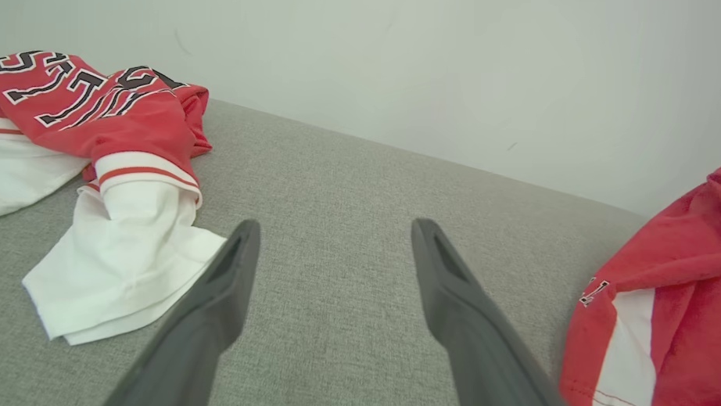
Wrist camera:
### Of the two, point 306,38 and point 670,224, which one is farther back?
point 306,38

### quick check: point 237,210 or point 150,154 closer to cam?
point 150,154

### how far is point 150,154 from point 670,224 in real life
(Unit: centimetres) Round it. Write numbers in words.
thirty-five centimetres

### Tell me the distance between point 306,38 and point 451,152. (Unit: centimetres) Round it. Write numbers in words.
twenty-nine centimetres

### What's the depth of point 451,152 in this frame? (Unit: centimetres) Round it. Write numbers in words.
sixty-four centimetres

### Point 319,66 nearer to the lens than point 356,149? Reply YES or NO.
NO

